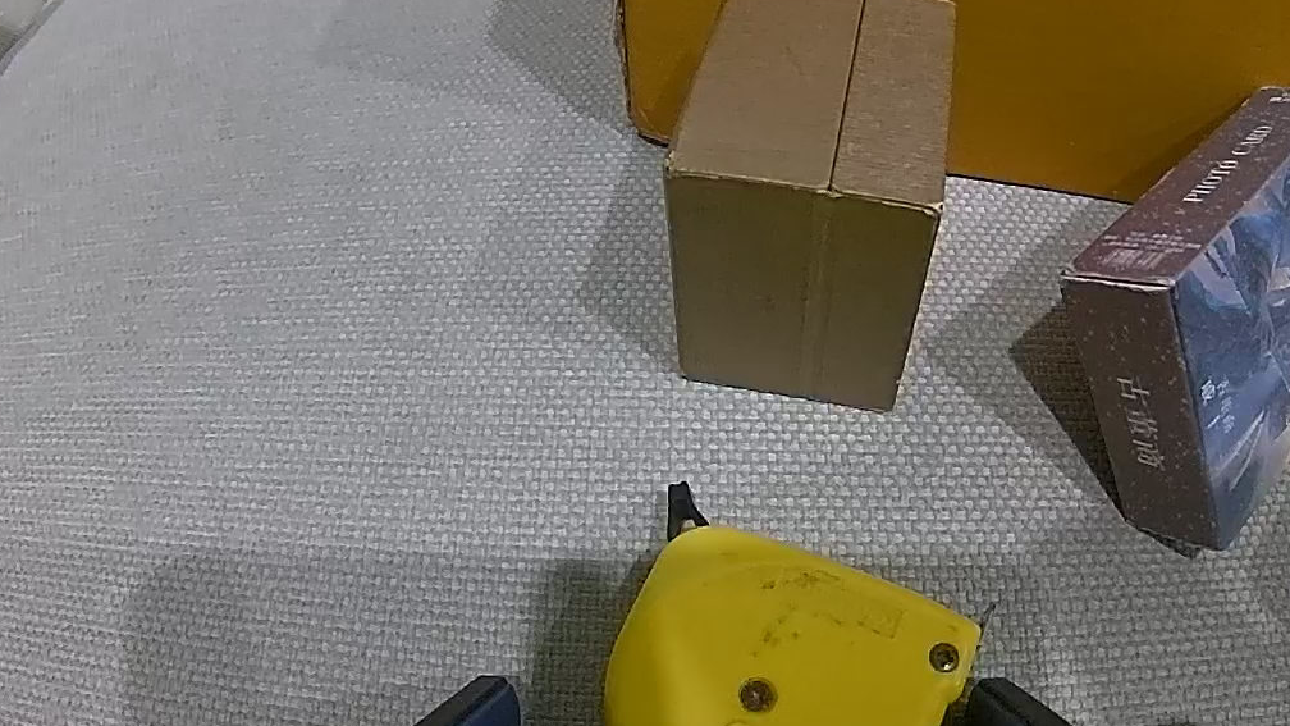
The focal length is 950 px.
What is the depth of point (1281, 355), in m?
0.153
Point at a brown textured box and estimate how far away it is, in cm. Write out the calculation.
Location: (805, 161)
Opposite edges: (667, 164), (941, 210)
Span in pixels = sqrt((941 - 667)^2 + (210 - 164)^2) = 278 px
Actual span ≈ 4.1 cm
Depth = focal length * actual span / span in pixels = 950 * 4.1 / 278 = 14.0 cm
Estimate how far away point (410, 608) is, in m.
0.164
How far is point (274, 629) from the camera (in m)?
0.162
